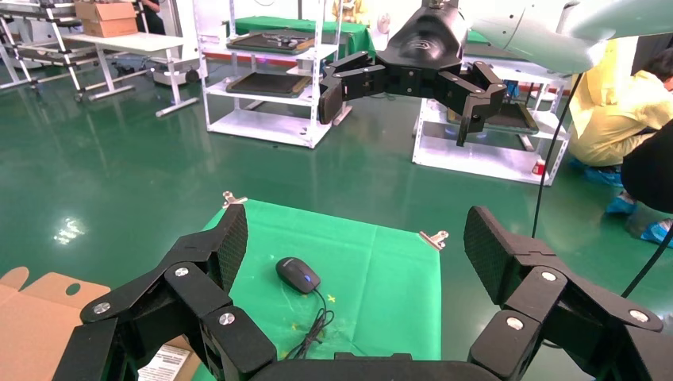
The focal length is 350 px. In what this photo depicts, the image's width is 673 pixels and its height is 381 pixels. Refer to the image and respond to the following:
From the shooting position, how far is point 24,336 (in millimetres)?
564

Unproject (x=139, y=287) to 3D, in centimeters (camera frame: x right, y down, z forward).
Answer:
(-5.7, 2.7, 10.0)

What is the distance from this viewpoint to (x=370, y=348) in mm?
608

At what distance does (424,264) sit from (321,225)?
0.865ft

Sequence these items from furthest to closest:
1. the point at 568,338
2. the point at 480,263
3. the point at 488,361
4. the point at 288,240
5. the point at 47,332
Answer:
the point at 288,240
the point at 47,332
the point at 480,263
the point at 568,338
the point at 488,361

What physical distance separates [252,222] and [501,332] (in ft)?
2.680

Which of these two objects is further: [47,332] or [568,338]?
[47,332]

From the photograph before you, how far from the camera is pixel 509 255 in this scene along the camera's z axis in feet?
0.387

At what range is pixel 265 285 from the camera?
70.3 cm

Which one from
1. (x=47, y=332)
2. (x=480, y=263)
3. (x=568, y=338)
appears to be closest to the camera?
(x=568, y=338)

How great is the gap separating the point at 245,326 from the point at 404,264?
0.725 metres

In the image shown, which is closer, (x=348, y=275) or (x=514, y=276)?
(x=514, y=276)

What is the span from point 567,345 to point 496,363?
44mm

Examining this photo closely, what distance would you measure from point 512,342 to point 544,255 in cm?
5.0

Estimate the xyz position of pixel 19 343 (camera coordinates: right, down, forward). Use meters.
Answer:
(-0.514, 0.241, 0.555)

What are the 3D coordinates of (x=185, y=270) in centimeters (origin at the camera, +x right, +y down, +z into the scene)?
(-4.6, 2.3, 10.5)

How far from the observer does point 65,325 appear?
0.585m

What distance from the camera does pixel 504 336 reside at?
0.080 meters

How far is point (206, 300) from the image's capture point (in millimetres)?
93

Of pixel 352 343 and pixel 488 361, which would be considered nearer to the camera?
pixel 488 361

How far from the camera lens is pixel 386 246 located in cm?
82.2

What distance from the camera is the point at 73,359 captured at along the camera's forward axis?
0.076 m
